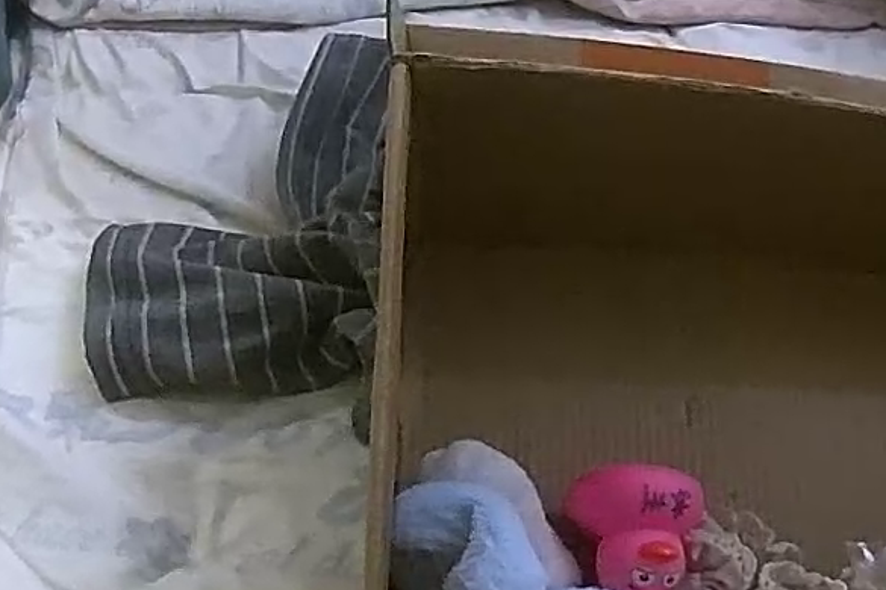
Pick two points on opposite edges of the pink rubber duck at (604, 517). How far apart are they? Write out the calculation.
Physical span: about 4.0 cm
Endpoints: (562, 504), (683, 542)
Span in the image = sqrt((683 - 562)^2 + (542 - 504)^2) = 127 px
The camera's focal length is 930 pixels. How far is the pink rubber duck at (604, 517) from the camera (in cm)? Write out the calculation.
Distance = focal length * physical span / span in the image = 930 * 4.0 / 127 = 29.3 cm
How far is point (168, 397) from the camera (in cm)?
36.5
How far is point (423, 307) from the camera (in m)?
0.35
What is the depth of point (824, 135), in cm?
28.7
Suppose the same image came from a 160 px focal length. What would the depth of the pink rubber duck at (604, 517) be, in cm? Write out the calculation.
Distance = focal length * physical span / span in the image = 160 * 4.0 / 127 = 5.0 cm
